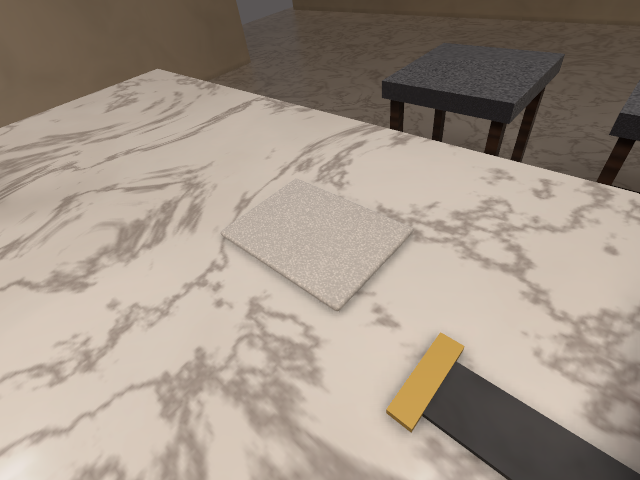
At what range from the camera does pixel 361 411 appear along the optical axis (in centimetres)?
24.7

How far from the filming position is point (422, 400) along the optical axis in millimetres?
240

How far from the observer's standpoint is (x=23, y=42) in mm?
2517

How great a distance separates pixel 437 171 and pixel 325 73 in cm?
332.6

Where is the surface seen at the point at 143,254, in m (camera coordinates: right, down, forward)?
(-0.204, 0.017, 0.399)

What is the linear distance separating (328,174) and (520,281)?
10.48 inches

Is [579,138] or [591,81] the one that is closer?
[579,138]

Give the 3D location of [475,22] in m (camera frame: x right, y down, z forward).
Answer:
(1.809, -2.530, 4.012)

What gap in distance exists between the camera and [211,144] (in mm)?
581

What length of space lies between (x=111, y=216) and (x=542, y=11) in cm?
482.5

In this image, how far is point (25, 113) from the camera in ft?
8.793

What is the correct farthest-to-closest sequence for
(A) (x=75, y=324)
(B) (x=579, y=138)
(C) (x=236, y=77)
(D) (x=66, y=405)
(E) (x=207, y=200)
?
1. (C) (x=236, y=77)
2. (B) (x=579, y=138)
3. (E) (x=207, y=200)
4. (A) (x=75, y=324)
5. (D) (x=66, y=405)

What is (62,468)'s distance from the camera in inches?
9.61

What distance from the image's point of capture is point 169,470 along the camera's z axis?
235 mm

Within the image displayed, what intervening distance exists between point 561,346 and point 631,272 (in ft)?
0.363

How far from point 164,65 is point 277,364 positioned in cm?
377.2

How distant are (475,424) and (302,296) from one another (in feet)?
0.557

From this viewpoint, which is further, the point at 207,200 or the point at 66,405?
the point at 207,200

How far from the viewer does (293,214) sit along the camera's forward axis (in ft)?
1.331

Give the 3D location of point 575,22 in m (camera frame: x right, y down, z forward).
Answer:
(2.640, -2.247, 3.564)

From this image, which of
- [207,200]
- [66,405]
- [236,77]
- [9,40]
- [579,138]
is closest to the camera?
[66,405]

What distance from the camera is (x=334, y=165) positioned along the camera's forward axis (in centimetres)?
48.7

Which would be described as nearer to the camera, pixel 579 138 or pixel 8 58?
pixel 579 138
